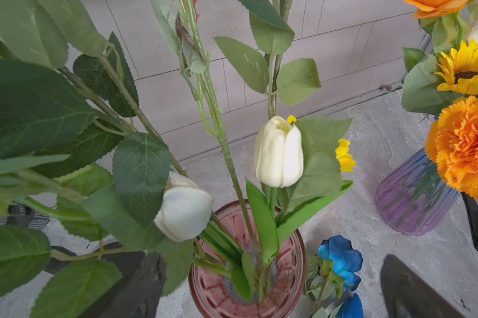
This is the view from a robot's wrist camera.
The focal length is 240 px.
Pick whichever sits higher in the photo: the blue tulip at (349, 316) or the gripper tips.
The gripper tips.
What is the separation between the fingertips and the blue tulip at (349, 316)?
327 mm.
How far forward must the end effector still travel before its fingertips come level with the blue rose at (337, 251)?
174 mm.
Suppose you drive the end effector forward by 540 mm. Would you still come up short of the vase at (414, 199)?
No.
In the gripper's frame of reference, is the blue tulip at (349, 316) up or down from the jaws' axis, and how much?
284 mm down.
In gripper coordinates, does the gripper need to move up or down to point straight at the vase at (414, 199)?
Down.
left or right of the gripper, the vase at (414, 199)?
Right.
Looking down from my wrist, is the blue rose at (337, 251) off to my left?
No.
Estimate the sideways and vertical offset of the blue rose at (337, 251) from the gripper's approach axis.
95 mm right; 227 mm down.
